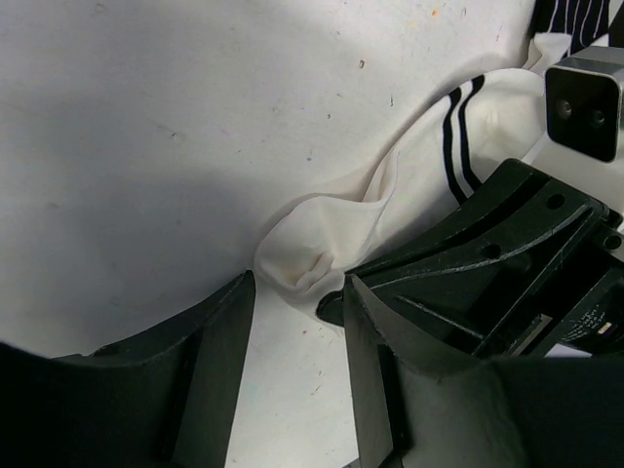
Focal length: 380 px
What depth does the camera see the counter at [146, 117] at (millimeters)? 102 millimetres
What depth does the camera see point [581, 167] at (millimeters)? 184 millimetres
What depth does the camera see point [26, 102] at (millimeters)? 84 millimetres
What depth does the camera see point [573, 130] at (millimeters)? 182 millimetres
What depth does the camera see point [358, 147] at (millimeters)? 161 millimetres
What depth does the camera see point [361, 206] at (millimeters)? 166 millimetres
